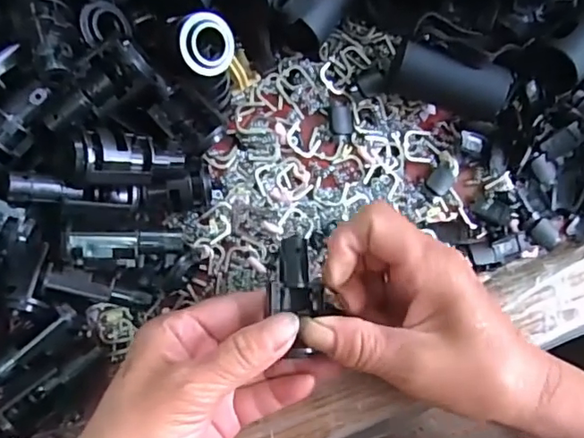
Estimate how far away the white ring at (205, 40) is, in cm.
25.4
